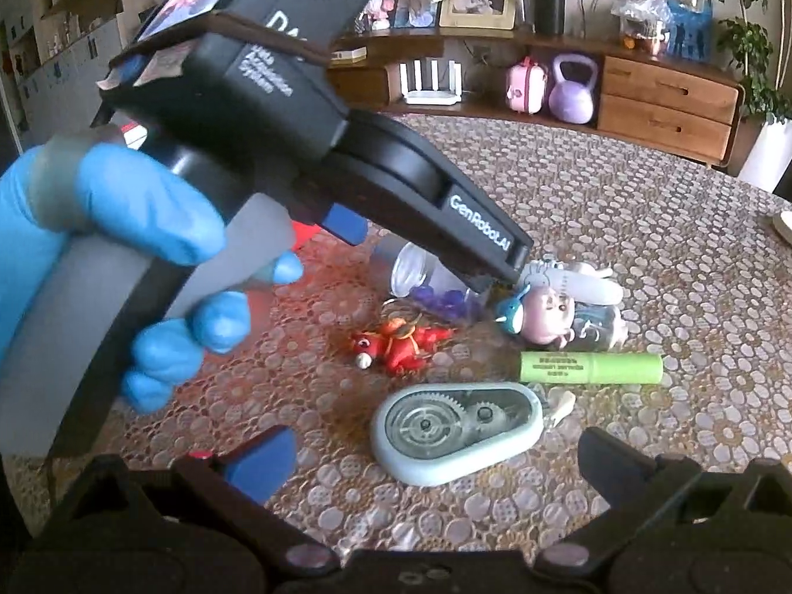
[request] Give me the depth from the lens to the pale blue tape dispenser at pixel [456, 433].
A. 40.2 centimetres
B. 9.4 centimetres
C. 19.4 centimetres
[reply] C
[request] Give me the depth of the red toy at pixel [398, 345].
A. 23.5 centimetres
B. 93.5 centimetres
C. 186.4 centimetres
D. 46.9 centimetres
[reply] A
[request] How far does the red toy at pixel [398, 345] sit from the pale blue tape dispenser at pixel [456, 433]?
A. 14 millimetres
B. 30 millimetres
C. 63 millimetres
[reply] C
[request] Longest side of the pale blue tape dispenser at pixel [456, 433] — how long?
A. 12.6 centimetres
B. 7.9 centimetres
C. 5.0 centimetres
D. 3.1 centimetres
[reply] B
